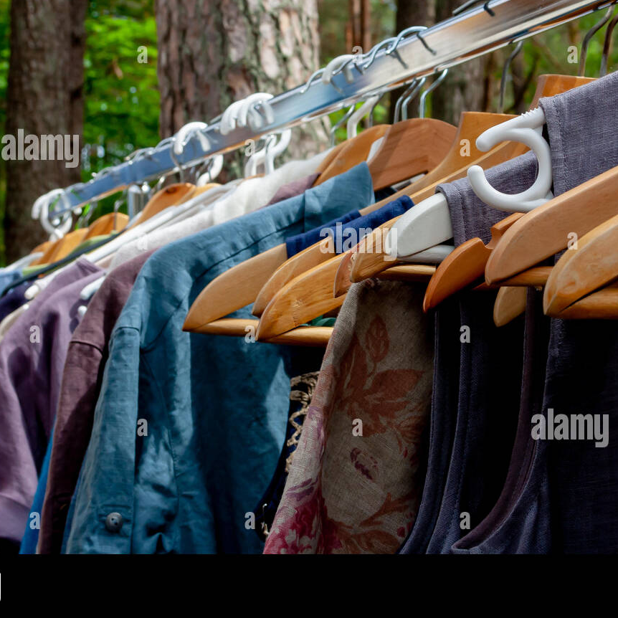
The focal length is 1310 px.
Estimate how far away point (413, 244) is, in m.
0.64
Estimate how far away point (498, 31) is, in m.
0.82
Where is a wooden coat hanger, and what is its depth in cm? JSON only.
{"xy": [284, 270], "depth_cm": 74.2}
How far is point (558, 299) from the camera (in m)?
0.54
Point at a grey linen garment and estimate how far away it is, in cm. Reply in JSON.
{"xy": [588, 348], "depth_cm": 62.3}
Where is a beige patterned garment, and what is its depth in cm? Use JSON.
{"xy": [363, 431], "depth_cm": 68.4}
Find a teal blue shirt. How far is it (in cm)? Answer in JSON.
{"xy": [191, 396], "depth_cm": 86.7}
